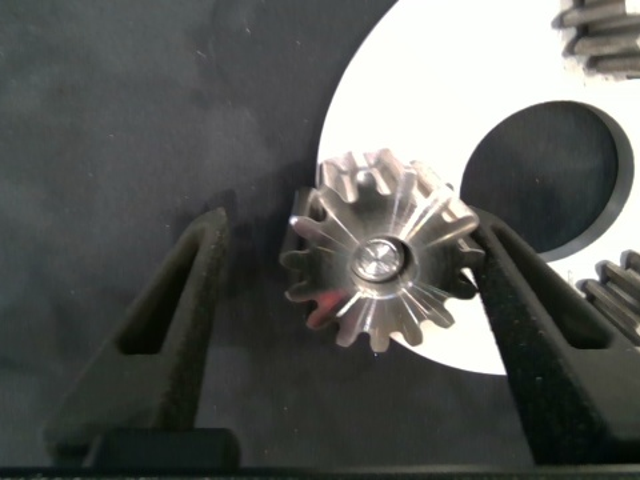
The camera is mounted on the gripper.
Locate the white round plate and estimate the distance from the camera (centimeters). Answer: (406, 80), 12.3 cm
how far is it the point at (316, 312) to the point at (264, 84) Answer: 6.8 cm
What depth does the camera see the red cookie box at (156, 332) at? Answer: I'd need a view that shows the red cookie box, and this one doesn't.
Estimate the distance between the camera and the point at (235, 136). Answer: 13.3 cm
